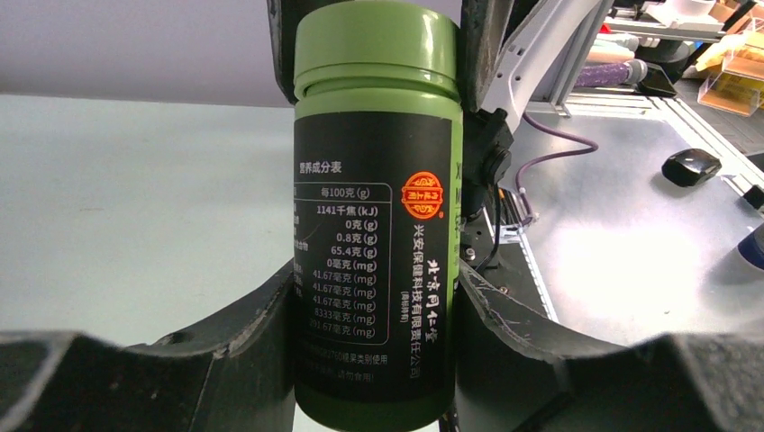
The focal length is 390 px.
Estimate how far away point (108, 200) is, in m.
0.472
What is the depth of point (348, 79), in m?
0.096
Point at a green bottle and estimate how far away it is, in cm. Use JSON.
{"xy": [377, 110], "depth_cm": 9.4}
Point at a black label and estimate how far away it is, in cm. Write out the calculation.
Location: (372, 157)
Opposite edges: (376, 112), (376, 401)
Size in pixels = 401 - 112 = 289 px
Actual size ~ 7.3 cm
Depth = focal length * actual size / size in pixels = 390 * 7.3 / 289 = 9.9 cm
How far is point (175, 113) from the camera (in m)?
0.609
